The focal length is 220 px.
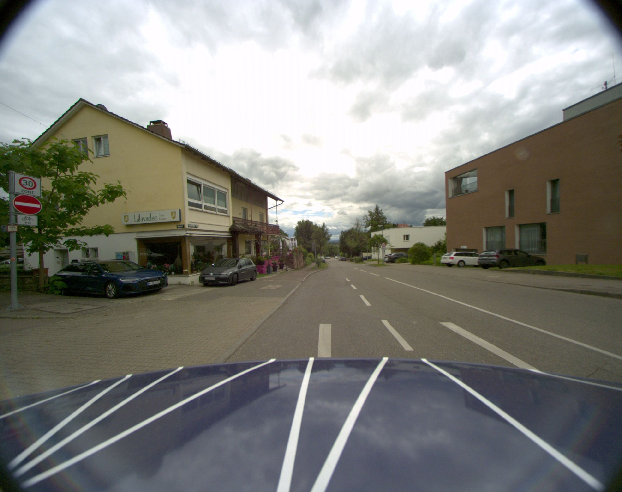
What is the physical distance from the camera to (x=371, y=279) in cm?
1368

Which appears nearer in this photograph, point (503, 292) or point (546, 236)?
point (503, 292)

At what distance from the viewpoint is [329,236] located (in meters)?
30.4

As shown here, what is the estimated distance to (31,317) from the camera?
236 inches

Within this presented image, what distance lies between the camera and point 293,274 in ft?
63.1

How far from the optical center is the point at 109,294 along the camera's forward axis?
26.6ft

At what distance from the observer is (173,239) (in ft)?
37.0

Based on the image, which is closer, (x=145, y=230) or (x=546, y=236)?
(x=145, y=230)

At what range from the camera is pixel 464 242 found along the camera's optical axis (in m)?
25.0

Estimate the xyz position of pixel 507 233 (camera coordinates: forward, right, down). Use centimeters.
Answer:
(2021, 1809, -141)

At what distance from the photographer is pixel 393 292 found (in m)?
9.06

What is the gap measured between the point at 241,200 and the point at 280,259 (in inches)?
278

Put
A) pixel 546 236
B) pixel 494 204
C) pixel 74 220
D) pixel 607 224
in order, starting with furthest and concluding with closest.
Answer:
pixel 494 204 > pixel 546 236 > pixel 607 224 > pixel 74 220

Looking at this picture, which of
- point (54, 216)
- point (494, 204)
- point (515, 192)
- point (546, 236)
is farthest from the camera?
point (494, 204)

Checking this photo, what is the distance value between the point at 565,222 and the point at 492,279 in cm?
1028

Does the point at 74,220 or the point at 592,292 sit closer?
the point at 592,292

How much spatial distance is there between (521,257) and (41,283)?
2642 centimetres

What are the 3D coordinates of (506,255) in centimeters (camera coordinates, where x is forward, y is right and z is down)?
(1548, 1379, 53)

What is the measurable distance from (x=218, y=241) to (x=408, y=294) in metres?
11.7

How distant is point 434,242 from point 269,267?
142ft

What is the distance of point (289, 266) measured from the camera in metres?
25.5

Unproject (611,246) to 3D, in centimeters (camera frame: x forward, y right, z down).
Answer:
(1398, 1915, -13)

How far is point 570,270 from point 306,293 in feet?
44.2
